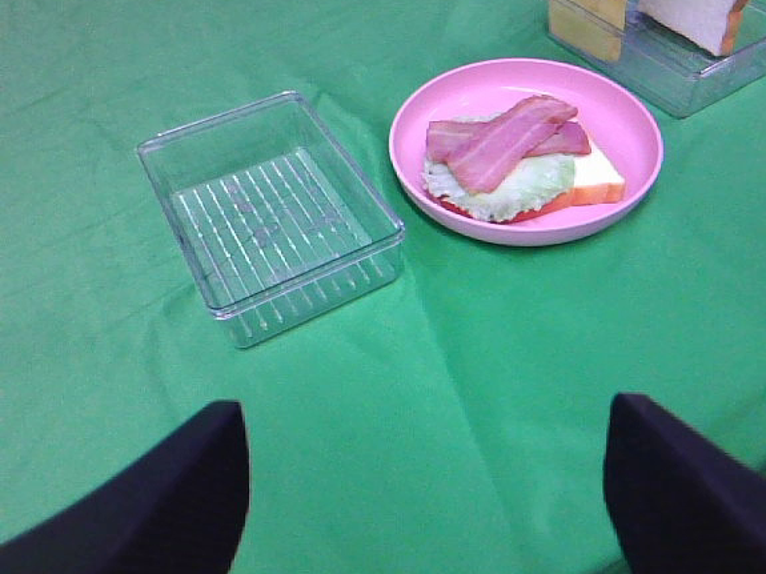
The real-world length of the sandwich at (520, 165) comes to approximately 139 mm.
